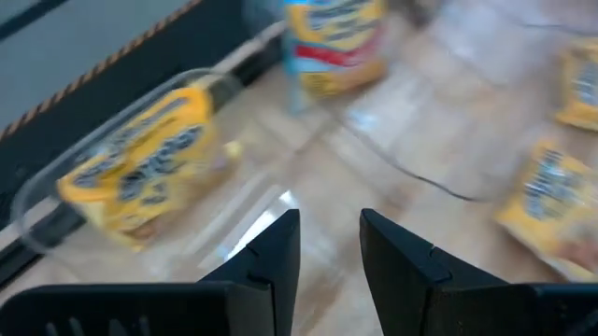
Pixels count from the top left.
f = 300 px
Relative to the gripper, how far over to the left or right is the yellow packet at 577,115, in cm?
Right: 32 centimeters
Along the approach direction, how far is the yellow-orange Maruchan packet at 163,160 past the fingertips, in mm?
110 millimeters
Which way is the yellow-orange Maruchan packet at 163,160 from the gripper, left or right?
Left
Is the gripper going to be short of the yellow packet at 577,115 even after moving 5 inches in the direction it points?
Yes
